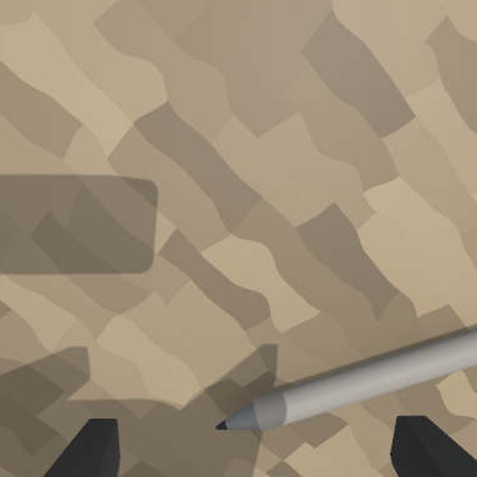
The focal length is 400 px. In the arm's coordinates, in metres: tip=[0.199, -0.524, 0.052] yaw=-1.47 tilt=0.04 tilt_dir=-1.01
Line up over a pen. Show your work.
Pen: at (388, 374)
Where the gripper would land: (233, 313)
Gap right in the picture ≈ 0.050 m
Gap up in the picture ≈ -0.019 m
Picture right, in the arm's axes = (cos(yaw), sin(yaw)) = (cos(-1.47), sin(-1.47)) = (0.101, -0.995)
Picture up, in the arm's axes = (-sin(yaw), cos(yaw)) = (0.995, 0.101)
Move = gap right × picture right + gap up × picture up = 0.050 × (0.101, -0.995) + (-0.019) × (0.995, 0.101) = (-0.014, -0.052) m
New position = tip + move = (0.199, -0.524) + (-0.014, -0.052) = (0.185, -0.576) m
Distance to move = √((-0.014)² + (-0.052)²) = 0.054 m
Lined up before the move (within 0.02 m)? 0.054 ≥ 0.02, so no
